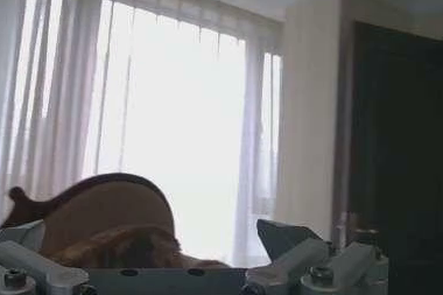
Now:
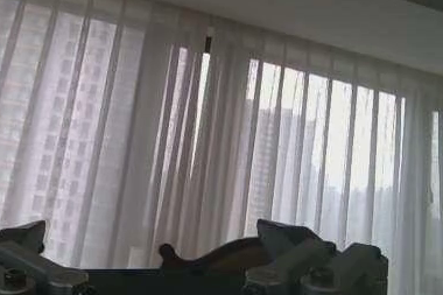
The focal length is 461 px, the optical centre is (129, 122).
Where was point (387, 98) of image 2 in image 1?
[228, 40]
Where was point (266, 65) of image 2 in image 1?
[118, 6]
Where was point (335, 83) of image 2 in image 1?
[182, 25]
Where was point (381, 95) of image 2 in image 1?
[223, 36]
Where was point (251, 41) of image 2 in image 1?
out of view
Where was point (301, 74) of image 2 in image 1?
[151, 15]
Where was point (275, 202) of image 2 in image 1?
[127, 140]
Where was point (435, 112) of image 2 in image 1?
[266, 53]
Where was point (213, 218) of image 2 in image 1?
[69, 160]
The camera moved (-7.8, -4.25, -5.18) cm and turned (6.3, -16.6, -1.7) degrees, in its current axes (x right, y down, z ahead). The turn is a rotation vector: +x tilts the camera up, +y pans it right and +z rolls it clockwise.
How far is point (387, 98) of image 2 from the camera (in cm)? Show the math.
Match in image 1: (228, 40)
Lens distortion: small
Without the rotation = (228, 40) rotated by (-6.3, 16.6, 1.7) degrees = (381, 91)
Parallax in y = 91 - 98 = -7 px, too small to triangulate
Depth by eye ≈ 308.7 cm
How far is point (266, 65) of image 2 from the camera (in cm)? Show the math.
Match in image 1: (118, 6)
Lens distortion: small
Without the rotation = (118, 6) rotated by (-6.3, 16.6, 1.7) degrees = (256, 57)
Parallax in x = 256 - 266 = -10 px
Pixels from centre = 256 - 129 = 127 px
Depth = (focal length · move right - pixels from centre · move ahead) / parallax = (461 · (-7.8) - 127 · (-5.18)) / (-10) = (-3595.8 - (-657.86)) / (-10) = -2937.94 / (-10) = 293.8 cm
